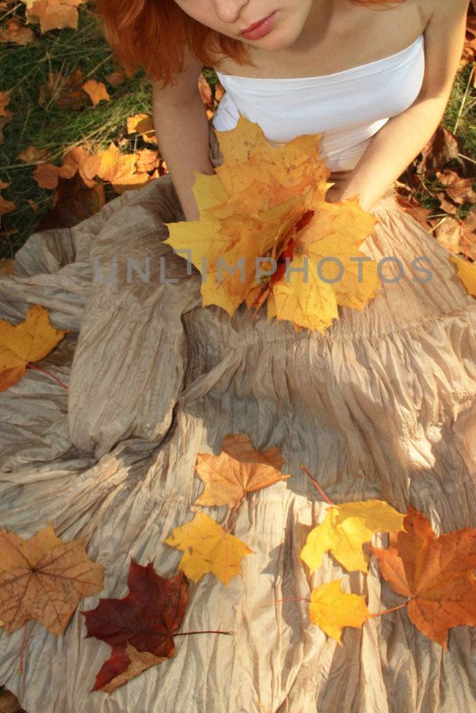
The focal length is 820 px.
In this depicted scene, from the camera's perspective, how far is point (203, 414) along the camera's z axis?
1.96m

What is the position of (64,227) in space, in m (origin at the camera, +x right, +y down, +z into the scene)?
(-0.57, -0.43, 2.66)

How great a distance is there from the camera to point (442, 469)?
1.87m

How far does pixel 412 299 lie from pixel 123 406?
0.73m

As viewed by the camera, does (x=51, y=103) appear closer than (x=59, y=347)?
No

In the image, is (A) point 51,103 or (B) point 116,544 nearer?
(B) point 116,544

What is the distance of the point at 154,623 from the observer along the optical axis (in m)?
1.81

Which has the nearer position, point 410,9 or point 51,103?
point 410,9

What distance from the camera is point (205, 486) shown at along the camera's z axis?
1.90 metres

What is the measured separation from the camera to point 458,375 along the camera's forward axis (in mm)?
1841

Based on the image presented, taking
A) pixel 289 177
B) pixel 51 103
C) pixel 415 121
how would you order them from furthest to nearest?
pixel 51 103, pixel 415 121, pixel 289 177

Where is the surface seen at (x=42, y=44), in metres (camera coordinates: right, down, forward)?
(-0.72, -1.15, 2.91)

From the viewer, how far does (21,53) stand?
2.91 meters

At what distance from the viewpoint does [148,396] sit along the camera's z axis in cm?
198

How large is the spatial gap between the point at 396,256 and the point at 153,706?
112cm

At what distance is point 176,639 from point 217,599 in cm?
11

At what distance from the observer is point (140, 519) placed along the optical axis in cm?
193

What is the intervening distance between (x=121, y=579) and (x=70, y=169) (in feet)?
4.72

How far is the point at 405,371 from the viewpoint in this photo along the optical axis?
72.3 inches

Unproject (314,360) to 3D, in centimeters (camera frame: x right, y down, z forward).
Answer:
(17, 1, 185)

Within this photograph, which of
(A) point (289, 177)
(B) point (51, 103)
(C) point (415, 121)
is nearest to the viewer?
(A) point (289, 177)

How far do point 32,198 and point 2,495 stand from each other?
1141mm

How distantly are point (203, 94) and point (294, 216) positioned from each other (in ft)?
4.09
